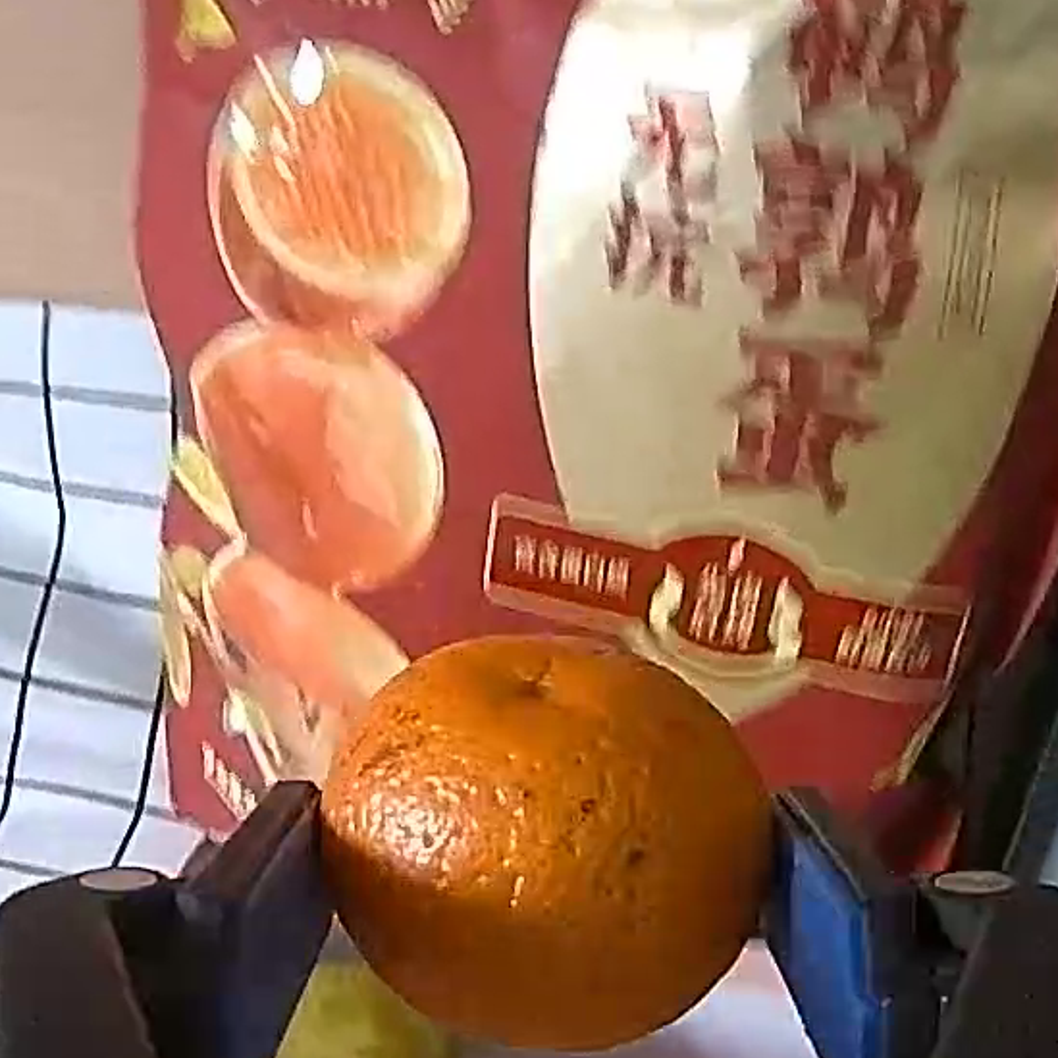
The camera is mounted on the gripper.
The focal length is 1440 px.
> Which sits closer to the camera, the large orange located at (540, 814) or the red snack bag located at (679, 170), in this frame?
The large orange
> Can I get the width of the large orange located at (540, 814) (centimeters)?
3.9 cm
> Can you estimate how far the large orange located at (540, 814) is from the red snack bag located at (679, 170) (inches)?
8.6 in
